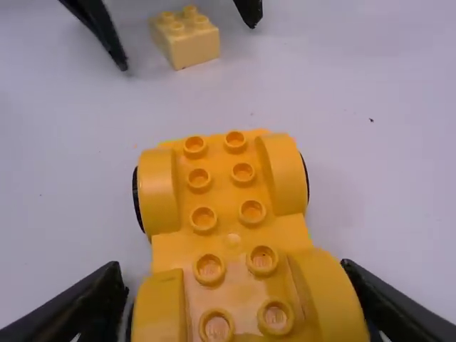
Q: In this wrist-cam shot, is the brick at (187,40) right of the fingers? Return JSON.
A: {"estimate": false}
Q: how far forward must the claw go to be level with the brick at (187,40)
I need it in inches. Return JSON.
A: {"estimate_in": 4.5}
